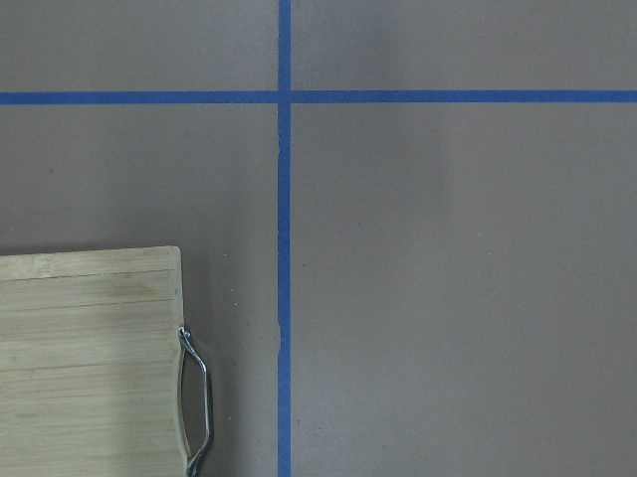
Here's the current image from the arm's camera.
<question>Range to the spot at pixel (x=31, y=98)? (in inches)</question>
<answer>14.6 inches.</answer>
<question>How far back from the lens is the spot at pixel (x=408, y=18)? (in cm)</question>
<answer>37.6 centimetres.</answer>
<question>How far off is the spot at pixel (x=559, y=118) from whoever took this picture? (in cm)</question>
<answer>37.5 centimetres.</answer>
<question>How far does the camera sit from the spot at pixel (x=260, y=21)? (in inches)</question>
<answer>14.7 inches.</answer>
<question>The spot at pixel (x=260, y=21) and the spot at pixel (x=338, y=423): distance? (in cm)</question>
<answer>33.1 centimetres.</answer>
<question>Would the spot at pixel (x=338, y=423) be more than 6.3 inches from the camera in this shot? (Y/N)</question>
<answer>Y.</answer>
